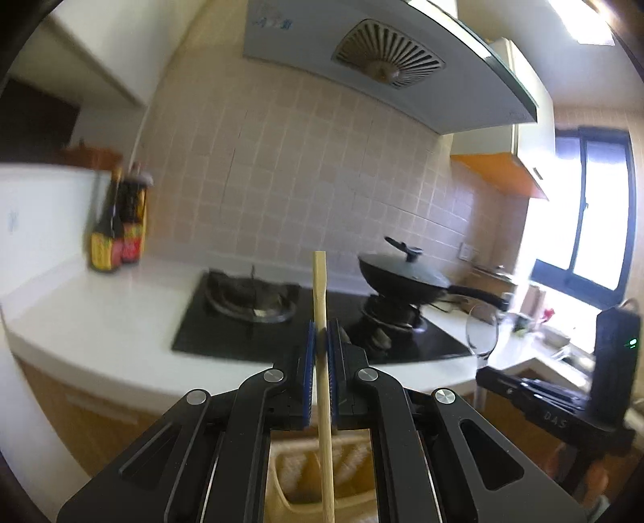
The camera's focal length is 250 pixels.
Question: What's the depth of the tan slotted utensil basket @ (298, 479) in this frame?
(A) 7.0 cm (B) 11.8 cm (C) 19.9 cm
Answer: C

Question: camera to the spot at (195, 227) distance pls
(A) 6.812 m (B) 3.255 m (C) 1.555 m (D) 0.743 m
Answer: D

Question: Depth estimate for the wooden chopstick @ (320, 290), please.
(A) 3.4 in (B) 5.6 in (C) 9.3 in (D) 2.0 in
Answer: B

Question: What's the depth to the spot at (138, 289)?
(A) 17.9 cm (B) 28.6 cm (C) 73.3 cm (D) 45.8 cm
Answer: D

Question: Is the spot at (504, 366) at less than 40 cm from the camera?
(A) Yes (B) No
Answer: B

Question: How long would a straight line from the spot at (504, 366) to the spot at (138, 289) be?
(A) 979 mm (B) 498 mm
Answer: A

